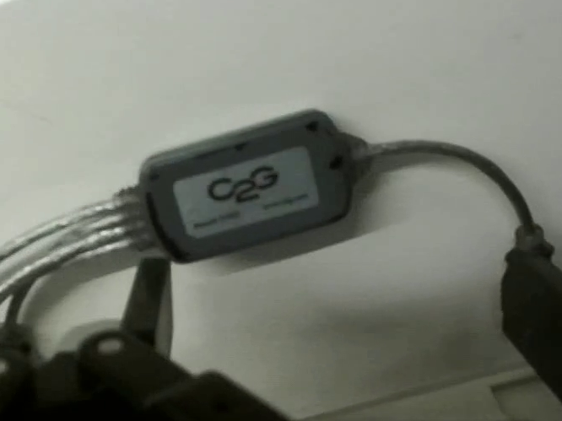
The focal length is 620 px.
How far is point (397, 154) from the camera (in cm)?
18.1
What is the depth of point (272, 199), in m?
0.170
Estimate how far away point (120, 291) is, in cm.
20.3
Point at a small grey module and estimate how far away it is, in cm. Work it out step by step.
Pixel: (261, 189)
Opposite edges: (180, 211), (313, 174)
Size in the image = sqrt((313 - 180)^2 + (211 - 174)^2) = 138 px
Actual size ≈ 3.8 cm
Depth = focal length * actual size / size in the image = 620 * 3.8 / 138 = 17.1 cm
